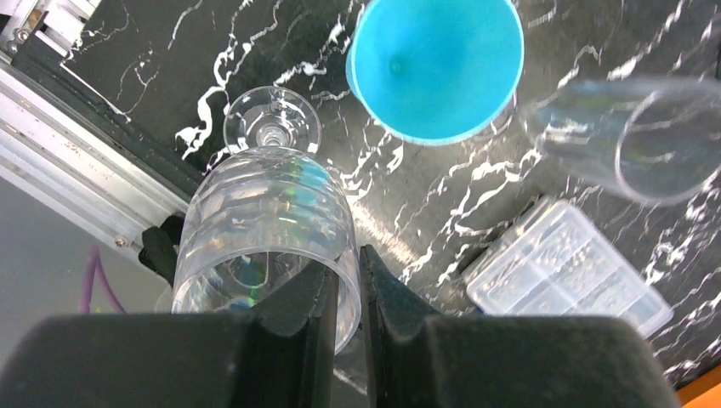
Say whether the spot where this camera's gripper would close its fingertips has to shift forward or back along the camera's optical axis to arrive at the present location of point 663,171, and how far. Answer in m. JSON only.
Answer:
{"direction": "forward", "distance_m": 0.021}

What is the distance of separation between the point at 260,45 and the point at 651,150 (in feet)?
0.958

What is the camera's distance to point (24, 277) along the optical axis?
1.246 ft

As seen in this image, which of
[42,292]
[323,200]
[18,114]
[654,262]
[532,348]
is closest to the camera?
[532,348]

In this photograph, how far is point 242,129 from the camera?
0.342 m

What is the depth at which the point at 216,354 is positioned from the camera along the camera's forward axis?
0.032m

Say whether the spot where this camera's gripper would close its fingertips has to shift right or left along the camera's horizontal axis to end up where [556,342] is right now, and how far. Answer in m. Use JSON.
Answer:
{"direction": "right", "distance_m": 0.020}

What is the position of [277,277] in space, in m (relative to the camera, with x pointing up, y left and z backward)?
(-0.029, 0.032, -0.153)

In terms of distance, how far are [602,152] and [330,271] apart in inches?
5.52

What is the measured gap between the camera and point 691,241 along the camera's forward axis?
0.419m

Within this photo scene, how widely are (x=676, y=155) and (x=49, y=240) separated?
0.503 meters

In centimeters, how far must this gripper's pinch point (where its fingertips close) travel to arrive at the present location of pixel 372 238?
24.2

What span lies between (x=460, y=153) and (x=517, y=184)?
2.84 inches

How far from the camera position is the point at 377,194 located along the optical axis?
374 millimetres

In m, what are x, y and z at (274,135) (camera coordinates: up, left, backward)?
(0.067, 0.074, -0.341)

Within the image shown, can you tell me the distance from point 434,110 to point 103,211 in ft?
1.099

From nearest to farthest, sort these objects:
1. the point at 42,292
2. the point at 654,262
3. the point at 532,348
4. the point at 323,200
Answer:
the point at 532,348 < the point at 323,200 < the point at 42,292 < the point at 654,262

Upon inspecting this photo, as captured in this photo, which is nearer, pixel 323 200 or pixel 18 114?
pixel 323 200

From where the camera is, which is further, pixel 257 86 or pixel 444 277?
pixel 444 277

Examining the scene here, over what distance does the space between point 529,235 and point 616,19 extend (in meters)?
0.213

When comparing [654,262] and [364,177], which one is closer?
[364,177]

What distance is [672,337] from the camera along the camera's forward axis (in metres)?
0.464

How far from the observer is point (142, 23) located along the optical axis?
30.9 centimetres

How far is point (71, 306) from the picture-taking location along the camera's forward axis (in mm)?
394

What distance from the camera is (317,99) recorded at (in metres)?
0.339

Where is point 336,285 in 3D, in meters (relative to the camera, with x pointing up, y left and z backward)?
(-0.025, 0.006, -0.120)

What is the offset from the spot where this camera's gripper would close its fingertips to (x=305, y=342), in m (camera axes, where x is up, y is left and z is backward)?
(-0.004, 0.005, 0.090)
